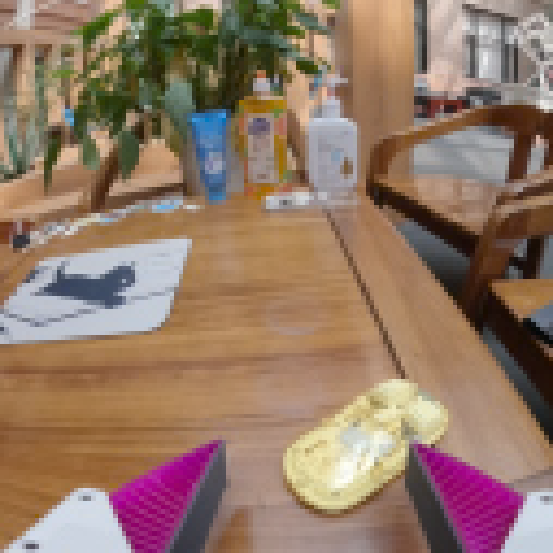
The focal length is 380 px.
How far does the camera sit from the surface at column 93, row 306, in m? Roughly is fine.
0.39 m

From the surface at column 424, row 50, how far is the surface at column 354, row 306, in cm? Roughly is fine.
796 cm

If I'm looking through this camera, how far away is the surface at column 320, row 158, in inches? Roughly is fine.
25 in

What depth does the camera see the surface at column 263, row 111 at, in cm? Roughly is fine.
58 cm

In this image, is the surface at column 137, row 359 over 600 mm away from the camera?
no

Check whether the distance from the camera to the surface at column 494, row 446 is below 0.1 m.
no

